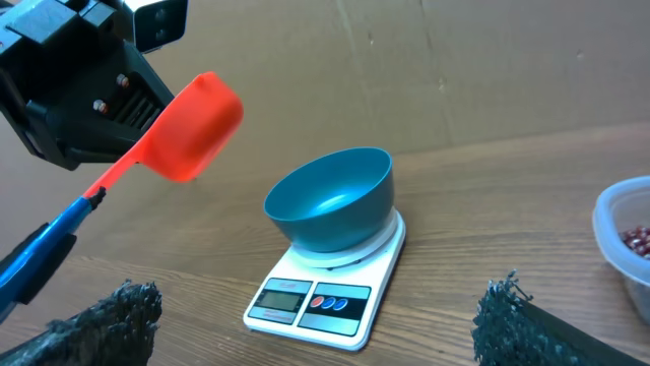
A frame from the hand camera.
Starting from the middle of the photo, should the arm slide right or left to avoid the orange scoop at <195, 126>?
right
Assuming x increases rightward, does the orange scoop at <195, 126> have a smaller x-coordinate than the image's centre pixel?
yes
